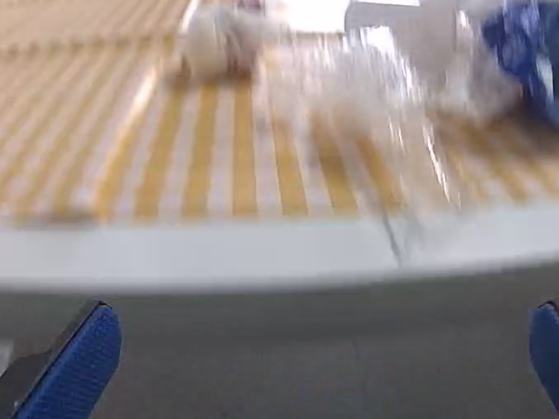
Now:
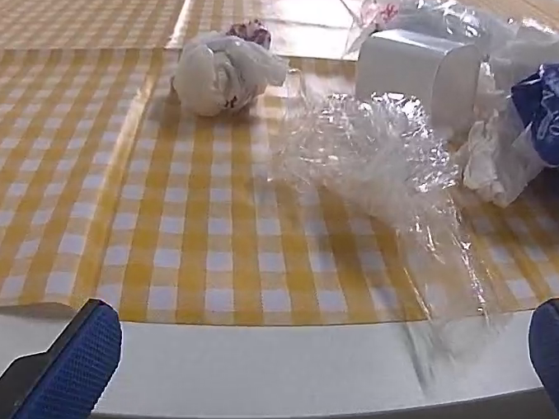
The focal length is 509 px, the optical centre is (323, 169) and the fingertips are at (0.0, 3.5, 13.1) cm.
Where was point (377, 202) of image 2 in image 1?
[361, 126]
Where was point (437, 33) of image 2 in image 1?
out of view
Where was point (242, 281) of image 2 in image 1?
[240, 189]
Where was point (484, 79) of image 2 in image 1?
[461, 29]
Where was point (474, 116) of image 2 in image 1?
[453, 59]
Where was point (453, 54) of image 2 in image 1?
[428, 6]
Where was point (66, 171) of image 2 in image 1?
[87, 126]
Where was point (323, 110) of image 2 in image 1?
[310, 57]
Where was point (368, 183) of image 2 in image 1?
[352, 110]
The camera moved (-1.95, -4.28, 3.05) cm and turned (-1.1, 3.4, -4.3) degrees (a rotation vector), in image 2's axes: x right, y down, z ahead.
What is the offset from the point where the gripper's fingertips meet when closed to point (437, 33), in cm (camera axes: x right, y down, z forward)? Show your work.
Same point in image 1: out of view, so can't triangulate
Estimated depth ≈ 34.4 cm
Right of the camera ≈ 8.1 cm
Down from the camera ≈ -9.6 cm
From the fingertips = (right, down, depth) − fingertips = (8.1, -9.6, 34.4) − (0.0, 3.5, 13.1) = (8.1, -13.1, 21.3) cm
Between the fingers? no
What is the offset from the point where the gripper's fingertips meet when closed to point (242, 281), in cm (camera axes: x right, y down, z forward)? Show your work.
Same point in image 1: (240, 189)
Lens distortion: small
Without the rotation = (240, 189) rotated by (1.1, -3.4, 4.3) degrees = (208, 172)
Parallax in y = 172 − 281 = -109 px
Pixels from centre = 172 − 169 = 3 px
Depth = (focal length × move down − pixels from centre × move ahead) ÷ parallax = (509 × (-4.28) − 3 × 3.05) ÷ (-109) = (-2178.52 − 9.15) ÷ (-109) = -2187.67 ÷ (-109) = 20.1 cm
Right of the camera ≈ -3.3 cm
Down from the camera ≈ 4.6 cm
From the fingertips = (right, down, depth) − fingertips = (-3.3, 4.6, 20.1) − (0.0, 3.5, 13.1) = (-3.3, 1.1, 7.0) cm
Between the fingers? no
